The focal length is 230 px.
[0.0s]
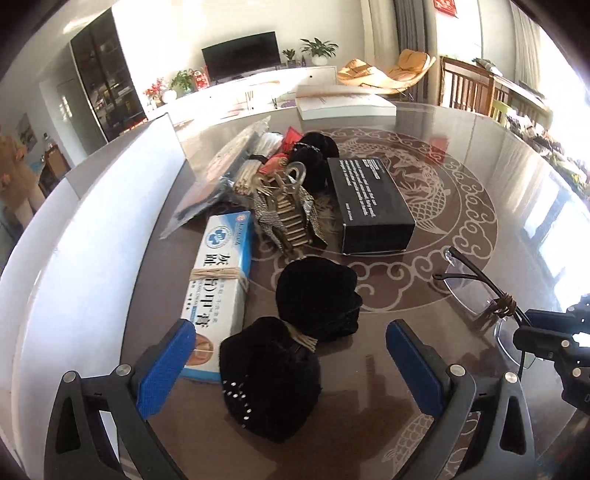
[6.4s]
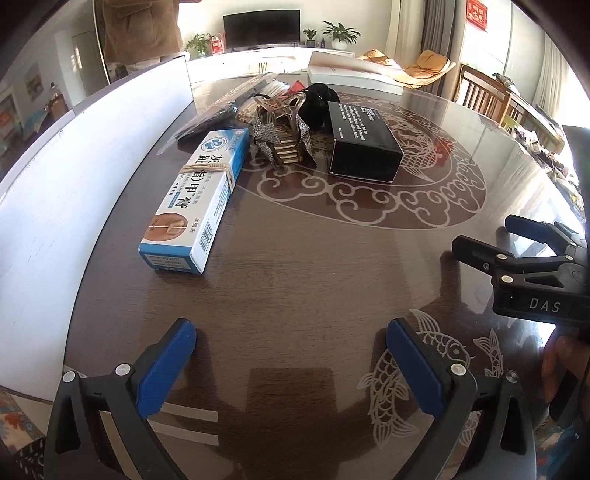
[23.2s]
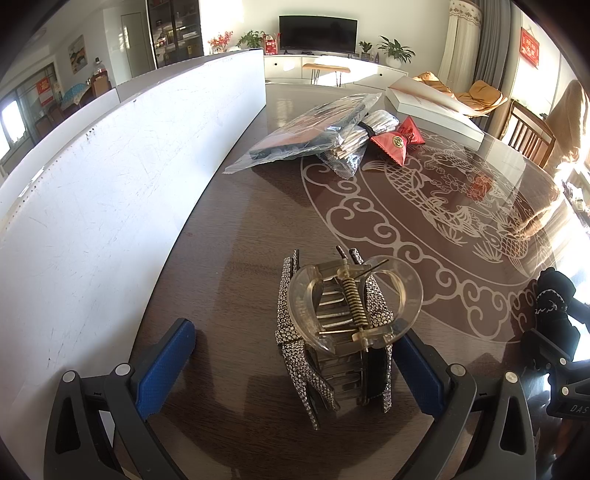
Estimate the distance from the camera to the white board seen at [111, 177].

About 90 millimeters.

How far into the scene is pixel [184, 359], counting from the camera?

About 102 millimeters.

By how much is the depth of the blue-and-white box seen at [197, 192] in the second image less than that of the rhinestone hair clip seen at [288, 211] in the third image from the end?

37 millimeters.

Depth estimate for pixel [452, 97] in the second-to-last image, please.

About 1569 millimeters.

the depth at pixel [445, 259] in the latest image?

About 160 millimeters.

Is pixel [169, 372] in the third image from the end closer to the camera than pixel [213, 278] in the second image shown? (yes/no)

Yes.

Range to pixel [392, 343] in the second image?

About 100 millimeters.

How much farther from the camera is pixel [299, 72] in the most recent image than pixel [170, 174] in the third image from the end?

1858 millimeters.

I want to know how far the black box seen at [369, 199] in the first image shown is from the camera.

About 163 millimeters.

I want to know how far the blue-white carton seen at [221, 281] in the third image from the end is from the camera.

About 151 millimeters.

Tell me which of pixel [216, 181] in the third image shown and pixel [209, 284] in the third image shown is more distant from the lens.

Pixel [216, 181] in the third image shown.

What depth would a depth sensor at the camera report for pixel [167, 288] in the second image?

About 129 millimeters.

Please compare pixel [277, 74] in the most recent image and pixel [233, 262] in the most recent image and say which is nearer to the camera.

Pixel [233, 262] in the most recent image.

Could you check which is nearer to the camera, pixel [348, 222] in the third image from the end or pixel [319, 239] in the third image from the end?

Pixel [348, 222] in the third image from the end.

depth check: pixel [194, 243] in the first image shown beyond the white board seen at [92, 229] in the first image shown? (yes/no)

Yes.

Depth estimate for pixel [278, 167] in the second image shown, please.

About 192 millimeters.

